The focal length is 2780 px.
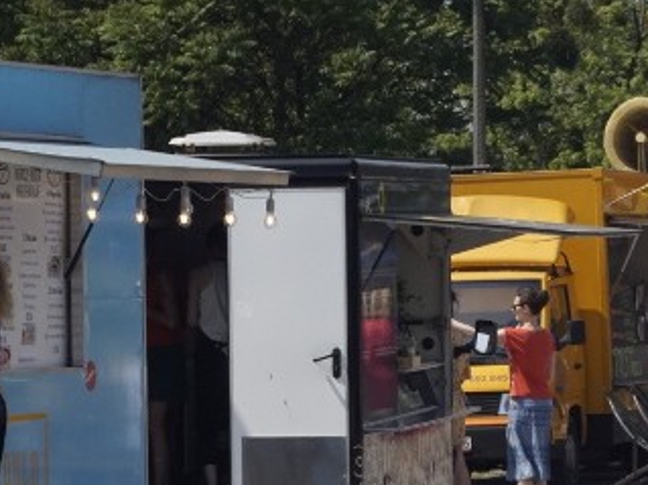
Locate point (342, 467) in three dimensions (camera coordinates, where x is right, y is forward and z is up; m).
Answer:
(0.11, 17.26, -1.40)

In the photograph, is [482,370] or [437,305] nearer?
[437,305]

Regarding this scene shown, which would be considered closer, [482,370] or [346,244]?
[346,244]

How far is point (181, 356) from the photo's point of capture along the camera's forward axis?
18.4 m

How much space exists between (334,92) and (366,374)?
25.3 meters

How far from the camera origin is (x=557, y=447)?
27.6 m

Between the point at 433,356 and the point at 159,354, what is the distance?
2.70 meters

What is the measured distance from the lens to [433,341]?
20.3 m

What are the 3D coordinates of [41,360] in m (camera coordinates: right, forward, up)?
(-1.45, 14.39, -0.61)

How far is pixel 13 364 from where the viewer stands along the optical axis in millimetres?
14100

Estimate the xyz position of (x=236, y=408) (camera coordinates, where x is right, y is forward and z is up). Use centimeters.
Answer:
(-55, 1741, -104)

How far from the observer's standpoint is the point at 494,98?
50338mm

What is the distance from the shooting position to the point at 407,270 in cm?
1953

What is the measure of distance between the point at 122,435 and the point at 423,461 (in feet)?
14.8

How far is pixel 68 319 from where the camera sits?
14.6m

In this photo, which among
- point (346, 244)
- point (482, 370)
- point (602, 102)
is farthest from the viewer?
point (602, 102)

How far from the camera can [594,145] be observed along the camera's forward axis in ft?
222

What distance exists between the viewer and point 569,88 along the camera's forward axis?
70597 mm

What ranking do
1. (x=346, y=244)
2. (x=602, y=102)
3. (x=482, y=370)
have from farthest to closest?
(x=602, y=102) → (x=482, y=370) → (x=346, y=244)

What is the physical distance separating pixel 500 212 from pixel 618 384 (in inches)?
114

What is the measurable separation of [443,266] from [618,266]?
846 centimetres

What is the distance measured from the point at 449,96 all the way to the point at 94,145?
30.2 meters
